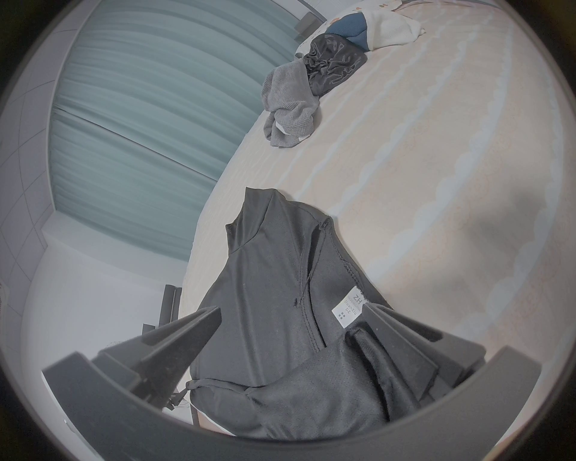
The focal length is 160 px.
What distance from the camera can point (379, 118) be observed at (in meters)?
0.153

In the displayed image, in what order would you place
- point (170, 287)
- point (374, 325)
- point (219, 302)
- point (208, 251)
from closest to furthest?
point (374, 325) < point (219, 302) < point (208, 251) < point (170, 287)

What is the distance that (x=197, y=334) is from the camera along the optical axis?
64 mm

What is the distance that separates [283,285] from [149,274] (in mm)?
2588

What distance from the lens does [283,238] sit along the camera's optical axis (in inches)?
8.46

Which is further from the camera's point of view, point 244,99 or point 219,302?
point 244,99

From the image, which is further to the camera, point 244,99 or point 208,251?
point 244,99

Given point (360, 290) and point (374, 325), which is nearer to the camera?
point (374, 325)

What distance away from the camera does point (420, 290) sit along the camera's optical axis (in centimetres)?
8.4

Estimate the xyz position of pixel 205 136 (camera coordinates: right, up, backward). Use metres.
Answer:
(-0.745, 0.861, -1.178)

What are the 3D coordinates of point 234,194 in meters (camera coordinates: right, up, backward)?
(-0.191, 0.129, -0.536)

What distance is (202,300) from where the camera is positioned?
0.413m

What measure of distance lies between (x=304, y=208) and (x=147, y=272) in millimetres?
2634

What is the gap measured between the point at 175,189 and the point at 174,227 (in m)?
0.606

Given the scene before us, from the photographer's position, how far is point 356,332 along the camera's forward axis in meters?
0.097

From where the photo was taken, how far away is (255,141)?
62.9cm

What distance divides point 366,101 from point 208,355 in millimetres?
602

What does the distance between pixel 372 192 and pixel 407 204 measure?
1.47 inches

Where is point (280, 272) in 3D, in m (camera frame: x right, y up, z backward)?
(-0.009, -0.054, -0.198)

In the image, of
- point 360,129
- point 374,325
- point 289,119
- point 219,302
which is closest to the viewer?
point 374,325

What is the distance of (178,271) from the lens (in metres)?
2.116

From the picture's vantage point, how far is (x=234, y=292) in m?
0.264

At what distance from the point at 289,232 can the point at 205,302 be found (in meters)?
0.367
